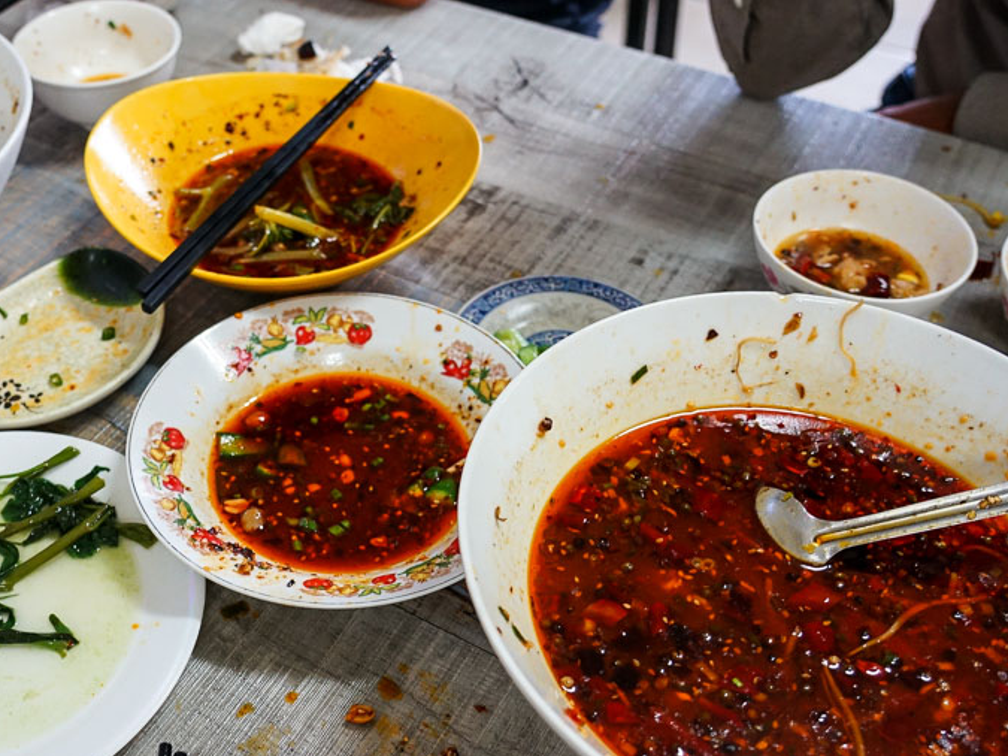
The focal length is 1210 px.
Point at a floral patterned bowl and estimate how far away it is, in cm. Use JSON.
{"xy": [278, 362], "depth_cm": 51.4}
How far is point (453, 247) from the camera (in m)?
0.60
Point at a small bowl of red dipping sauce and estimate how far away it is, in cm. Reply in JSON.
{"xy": [317, 448], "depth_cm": 48.7}
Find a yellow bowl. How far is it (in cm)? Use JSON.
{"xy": [272, 115], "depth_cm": 62.3}
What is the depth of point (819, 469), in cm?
43.6
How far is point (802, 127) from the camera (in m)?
0.65
